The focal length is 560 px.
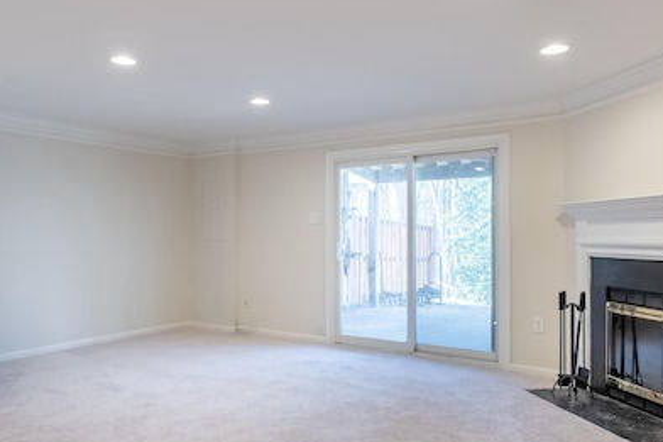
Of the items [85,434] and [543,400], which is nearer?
[85,434]

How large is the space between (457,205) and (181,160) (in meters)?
3.47

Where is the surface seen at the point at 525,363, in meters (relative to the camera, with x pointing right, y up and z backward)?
(1.67, -1.24, -4.96)

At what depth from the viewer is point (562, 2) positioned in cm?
287

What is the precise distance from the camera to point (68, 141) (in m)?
5.65

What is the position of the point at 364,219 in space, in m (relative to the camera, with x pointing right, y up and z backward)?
(0.34, 0.01, -6.01)

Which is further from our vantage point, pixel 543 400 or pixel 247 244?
pixel 247 244

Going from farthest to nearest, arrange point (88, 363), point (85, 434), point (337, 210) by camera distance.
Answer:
point (337, 210) → point (88, 363) → point (85, 434)

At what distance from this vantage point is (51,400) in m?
3.86

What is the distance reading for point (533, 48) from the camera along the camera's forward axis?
3.54 m

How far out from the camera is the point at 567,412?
3810 mm

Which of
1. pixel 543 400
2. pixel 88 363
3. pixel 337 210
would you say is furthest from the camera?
pixel 337 210

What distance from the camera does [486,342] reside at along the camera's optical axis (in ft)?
17.2

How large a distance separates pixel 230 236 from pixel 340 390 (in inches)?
119

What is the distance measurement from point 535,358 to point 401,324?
4.39 ft

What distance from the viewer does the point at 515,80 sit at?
4250 millimetres

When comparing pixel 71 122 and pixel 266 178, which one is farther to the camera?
pixel 266 178

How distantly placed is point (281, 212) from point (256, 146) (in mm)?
835

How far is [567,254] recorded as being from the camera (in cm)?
477

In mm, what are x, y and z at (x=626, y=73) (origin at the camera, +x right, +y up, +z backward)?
(1991, 991, -4020)

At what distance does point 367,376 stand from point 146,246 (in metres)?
3.22

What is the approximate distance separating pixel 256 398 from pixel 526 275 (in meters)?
2.57

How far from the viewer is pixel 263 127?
5.92 metres
